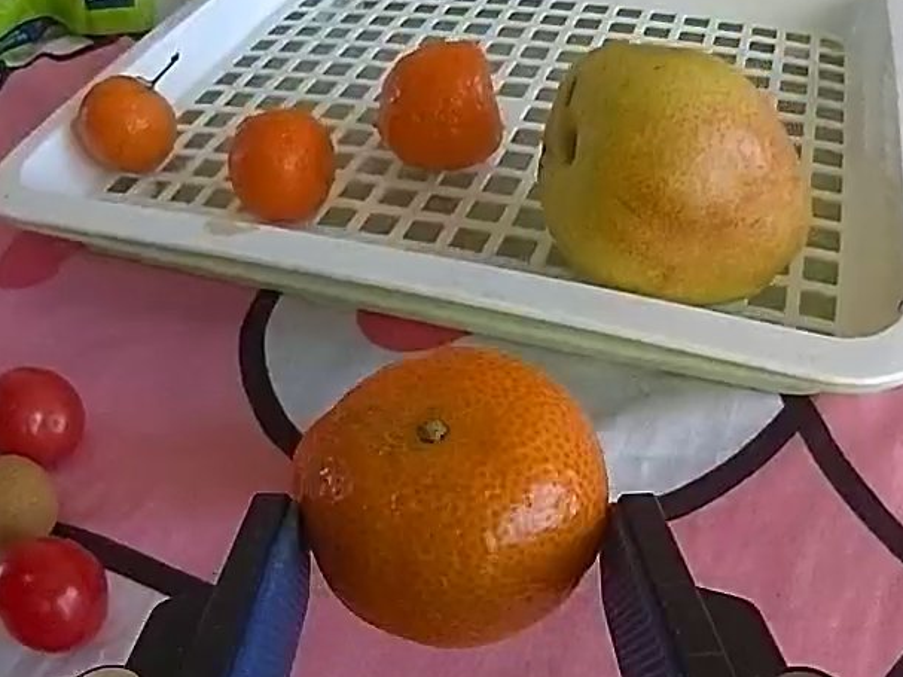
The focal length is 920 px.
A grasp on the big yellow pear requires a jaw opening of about 73 mm.
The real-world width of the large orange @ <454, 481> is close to 39 mm.
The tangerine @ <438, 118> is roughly 39 mm across.
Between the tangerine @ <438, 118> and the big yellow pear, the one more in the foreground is the big yellow pear.
